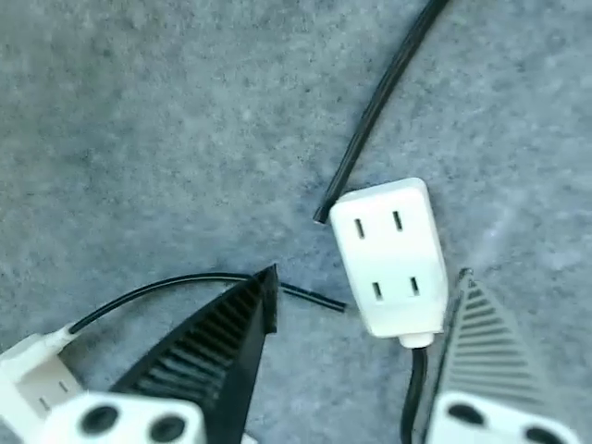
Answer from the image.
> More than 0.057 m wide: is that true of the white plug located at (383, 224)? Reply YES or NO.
NO
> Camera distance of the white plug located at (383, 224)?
about 0.133 m
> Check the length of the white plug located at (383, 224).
about 0.057 m
